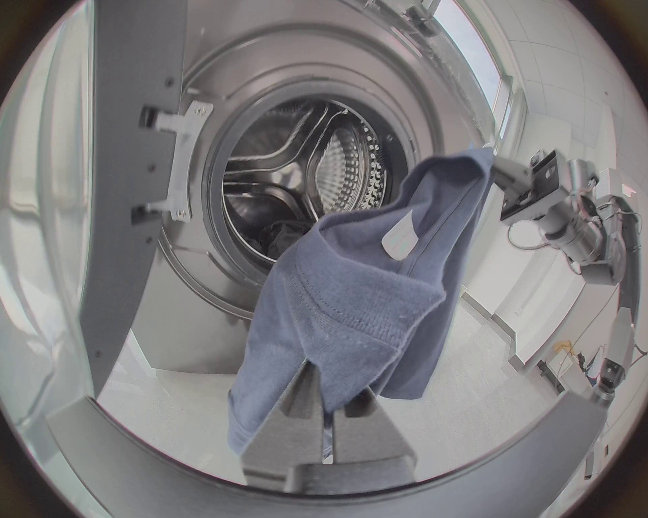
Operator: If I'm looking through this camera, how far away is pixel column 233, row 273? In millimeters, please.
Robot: Approx. 234 mm.
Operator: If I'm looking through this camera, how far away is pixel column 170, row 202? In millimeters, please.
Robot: Approx. 150 mm.
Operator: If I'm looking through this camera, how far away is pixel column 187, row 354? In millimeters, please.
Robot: Approx. 277 mm.
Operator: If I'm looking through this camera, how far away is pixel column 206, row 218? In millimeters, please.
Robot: Approx. 181 mm.
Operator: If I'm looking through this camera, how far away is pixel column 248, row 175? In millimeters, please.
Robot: Approx. 411 mm.
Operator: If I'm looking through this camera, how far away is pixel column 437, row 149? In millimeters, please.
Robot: Approx. 240 mm.
